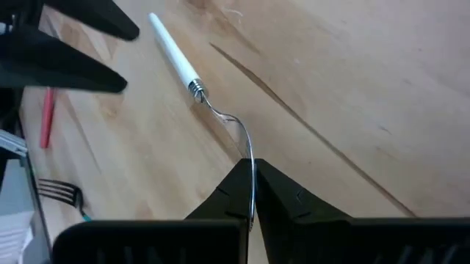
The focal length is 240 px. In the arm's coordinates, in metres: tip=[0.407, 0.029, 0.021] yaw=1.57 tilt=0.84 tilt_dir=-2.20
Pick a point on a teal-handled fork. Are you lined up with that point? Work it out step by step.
Teal-handled fork: at (61, 191)
Spot straight below the gripper: (277, 168)
Gap right in the image ≈ -0.311 m
Gap up in the image ≈ -0.042 m
Image right, in the arm's axes = (cos(yaw), sin(yaw)) = (cos(1.57), sin(1.57)) = (0.001, 1.000)
Image up, in the arm's axes = (-sin(yaw), cos(yaw)) = (-1.000, 0.001)
Move = gap right · image right + gap up · image up = -0.311 · (0.001, 1.000) + (-0.042) · (-1.000, 0.001) = (0.042, -0.311) m
Goal = tip + move = (0.407, 0.029) + (0.042, -0.311) = (0.449, -0.282) m
Distance to move = √(0.042² + (-0.311)²) = 0.314 m
Lined up (within 0.02 m)? 0.314 ≥ 0.02, so no
